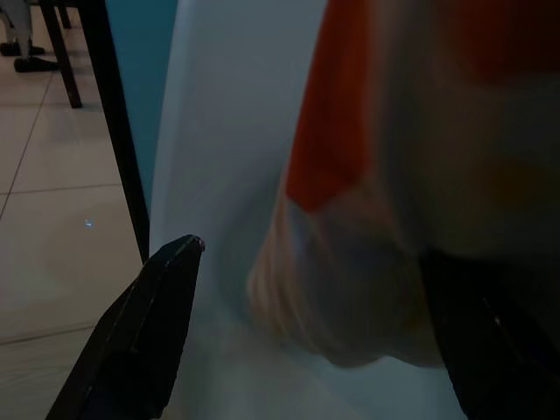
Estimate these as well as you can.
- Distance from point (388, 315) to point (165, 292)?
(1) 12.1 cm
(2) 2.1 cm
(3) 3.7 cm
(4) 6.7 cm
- 4
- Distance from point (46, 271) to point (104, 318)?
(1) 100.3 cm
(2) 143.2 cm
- 1
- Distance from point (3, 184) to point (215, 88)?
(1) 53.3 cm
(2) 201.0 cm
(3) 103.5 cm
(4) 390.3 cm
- 3
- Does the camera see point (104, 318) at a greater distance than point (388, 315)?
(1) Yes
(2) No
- 2
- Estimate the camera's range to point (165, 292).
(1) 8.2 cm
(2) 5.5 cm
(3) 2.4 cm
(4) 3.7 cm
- 1
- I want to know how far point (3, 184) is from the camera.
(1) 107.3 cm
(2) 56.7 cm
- 1
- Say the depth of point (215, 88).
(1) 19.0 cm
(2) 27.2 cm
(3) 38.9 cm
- 3
